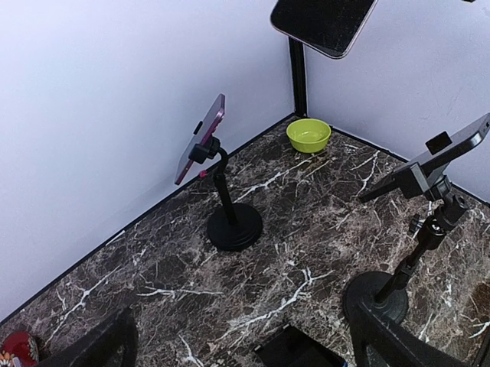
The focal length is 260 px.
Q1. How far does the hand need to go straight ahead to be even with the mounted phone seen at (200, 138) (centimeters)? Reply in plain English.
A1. 29.5 cm forward.

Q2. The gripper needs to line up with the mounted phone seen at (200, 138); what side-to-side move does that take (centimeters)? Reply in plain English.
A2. 5.7 cm to the left to line up with the mounted phone seen at (200, 138).

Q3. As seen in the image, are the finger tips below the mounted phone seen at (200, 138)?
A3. Yes.

